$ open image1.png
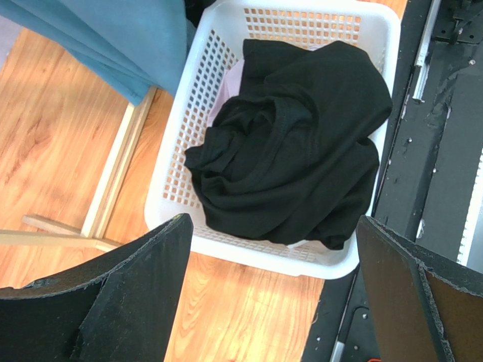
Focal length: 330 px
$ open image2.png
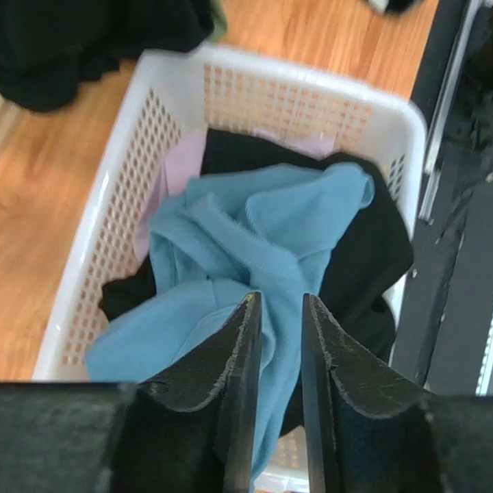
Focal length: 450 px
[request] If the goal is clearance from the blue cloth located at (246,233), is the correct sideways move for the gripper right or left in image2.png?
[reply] Right
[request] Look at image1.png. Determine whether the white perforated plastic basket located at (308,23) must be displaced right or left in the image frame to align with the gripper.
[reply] Left
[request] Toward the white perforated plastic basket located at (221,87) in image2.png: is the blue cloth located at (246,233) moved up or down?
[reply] Up
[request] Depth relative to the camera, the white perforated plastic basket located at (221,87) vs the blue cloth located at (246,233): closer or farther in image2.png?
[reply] Farther
